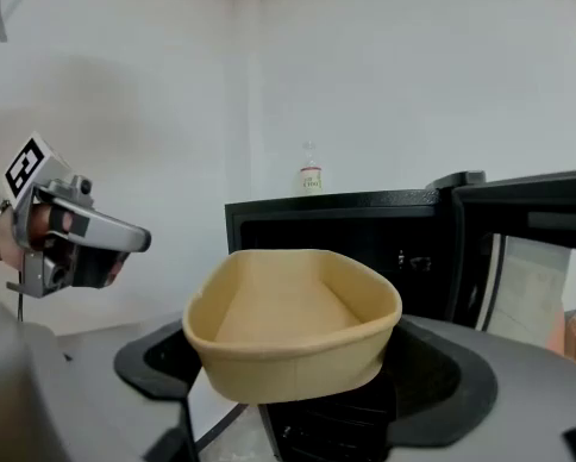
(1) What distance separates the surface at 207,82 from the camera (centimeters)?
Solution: It's about 61.3 centimeters away.
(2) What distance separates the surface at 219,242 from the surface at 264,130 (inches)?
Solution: I get 19.5 inches.
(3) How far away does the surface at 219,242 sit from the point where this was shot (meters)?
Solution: Roughly 0.715 meters.
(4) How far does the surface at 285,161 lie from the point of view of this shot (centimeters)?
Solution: 65.9 centimeters.
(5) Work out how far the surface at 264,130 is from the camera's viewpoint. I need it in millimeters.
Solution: Maybe 681 millimeters.
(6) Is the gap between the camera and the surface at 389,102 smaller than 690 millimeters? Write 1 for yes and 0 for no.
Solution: 1
